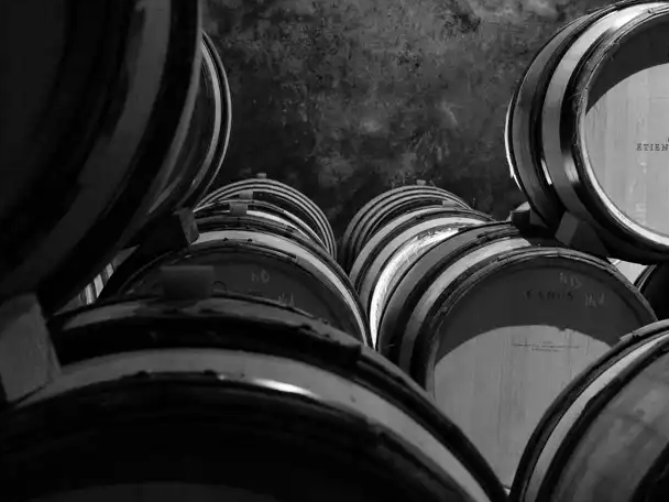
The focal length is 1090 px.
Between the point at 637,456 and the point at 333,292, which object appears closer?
the point at 637,456

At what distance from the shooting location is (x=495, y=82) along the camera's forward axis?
31.1 feet

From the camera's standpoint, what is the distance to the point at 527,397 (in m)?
3.48

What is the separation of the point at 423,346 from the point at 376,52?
21.3ft

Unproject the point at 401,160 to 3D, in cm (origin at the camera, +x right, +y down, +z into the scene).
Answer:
(58, -79, 956)

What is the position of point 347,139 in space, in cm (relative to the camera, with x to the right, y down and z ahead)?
(12, -97, 956)

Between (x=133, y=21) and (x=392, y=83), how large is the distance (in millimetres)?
8649

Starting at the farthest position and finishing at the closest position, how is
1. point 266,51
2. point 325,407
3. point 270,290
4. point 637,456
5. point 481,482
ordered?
1. point 266,51
2. point 270,290
3. point 637,456
4. point 481,482
5. point 325,407

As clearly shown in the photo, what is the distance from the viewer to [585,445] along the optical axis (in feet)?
5.06

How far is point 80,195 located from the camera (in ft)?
3.40

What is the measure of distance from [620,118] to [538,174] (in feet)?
1.48

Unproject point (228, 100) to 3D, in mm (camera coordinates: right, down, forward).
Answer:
(-451, -658, 4880)

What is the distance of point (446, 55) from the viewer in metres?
9.49

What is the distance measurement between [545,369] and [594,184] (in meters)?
0.65

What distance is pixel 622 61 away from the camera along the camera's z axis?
3.72 m

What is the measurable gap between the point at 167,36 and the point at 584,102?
107 inches

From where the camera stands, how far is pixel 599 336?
344cm

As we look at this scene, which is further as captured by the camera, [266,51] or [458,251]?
[266,51]

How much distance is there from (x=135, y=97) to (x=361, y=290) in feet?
14.7

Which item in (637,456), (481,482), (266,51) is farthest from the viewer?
(266,51)

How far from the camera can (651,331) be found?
5.74 ft

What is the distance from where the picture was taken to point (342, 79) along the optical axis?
31.3 ft

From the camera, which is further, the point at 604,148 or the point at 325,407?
the point at 604,148
